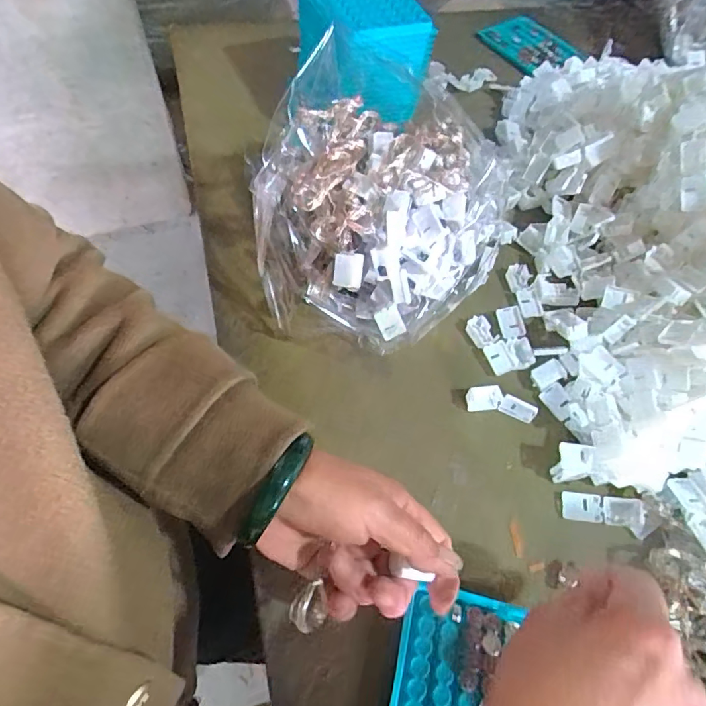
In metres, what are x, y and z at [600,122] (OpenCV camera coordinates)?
(0.237, -0.221, 0.469)

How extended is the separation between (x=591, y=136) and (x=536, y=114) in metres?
0.10

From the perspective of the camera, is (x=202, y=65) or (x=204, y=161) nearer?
(x=204, y=161)

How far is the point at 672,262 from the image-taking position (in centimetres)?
40.9

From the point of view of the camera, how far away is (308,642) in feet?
1.00

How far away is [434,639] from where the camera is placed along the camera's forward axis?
30.9 centimetres

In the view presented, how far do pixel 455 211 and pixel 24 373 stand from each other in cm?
31.3

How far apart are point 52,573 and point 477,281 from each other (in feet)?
1.25

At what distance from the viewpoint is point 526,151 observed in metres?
0.49

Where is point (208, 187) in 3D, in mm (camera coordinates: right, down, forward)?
(-143, -164, 486)

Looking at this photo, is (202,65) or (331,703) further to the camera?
(202,65)

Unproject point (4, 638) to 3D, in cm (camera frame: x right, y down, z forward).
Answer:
(-12.8, 10.5, 18.0)

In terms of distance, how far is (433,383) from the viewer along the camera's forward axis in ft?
1.32

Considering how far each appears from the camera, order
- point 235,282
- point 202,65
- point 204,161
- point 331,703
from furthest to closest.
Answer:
point 202,65 → point 204,161 → point 235,282 → point 331,703

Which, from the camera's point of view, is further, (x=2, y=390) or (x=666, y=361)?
(x=666, y=361)

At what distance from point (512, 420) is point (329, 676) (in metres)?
0.22

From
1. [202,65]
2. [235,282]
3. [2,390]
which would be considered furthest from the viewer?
[202,65]

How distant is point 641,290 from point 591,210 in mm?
92

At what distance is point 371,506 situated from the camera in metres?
0.26

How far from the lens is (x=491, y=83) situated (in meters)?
0.59

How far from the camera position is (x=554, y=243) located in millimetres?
454

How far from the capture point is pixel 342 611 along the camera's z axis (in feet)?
0.90

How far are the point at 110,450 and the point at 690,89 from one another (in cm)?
52.9
